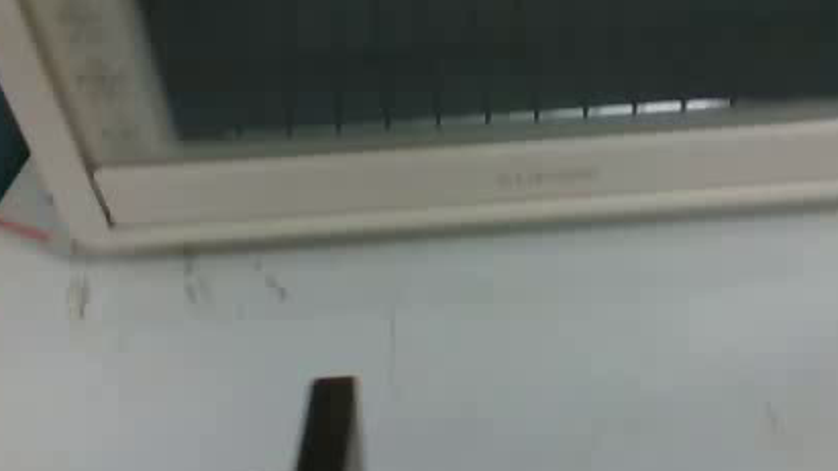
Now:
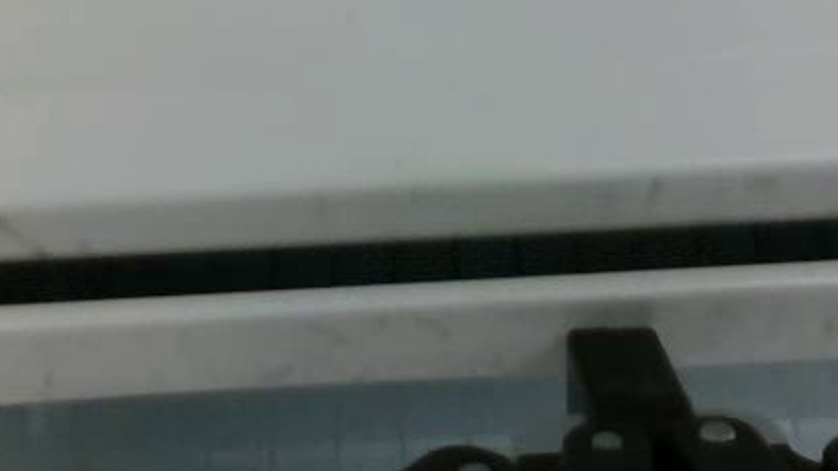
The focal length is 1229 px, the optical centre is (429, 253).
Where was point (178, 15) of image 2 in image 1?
out of view
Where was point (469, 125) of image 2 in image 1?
out of view
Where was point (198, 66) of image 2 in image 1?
out of view
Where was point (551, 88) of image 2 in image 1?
out of view
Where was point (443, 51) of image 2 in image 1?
out of view
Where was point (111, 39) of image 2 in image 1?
out of view
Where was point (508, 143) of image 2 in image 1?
out of view
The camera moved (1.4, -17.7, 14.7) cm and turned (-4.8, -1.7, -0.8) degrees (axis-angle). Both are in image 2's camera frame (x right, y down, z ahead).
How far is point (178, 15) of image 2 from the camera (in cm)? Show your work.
In image 1: out of view, so can't triangulate
Depth ≈ 18.7 cm
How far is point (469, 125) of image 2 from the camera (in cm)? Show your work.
In image 1: out of view, so can't triangulate
Depth ≈ 16.9 cm
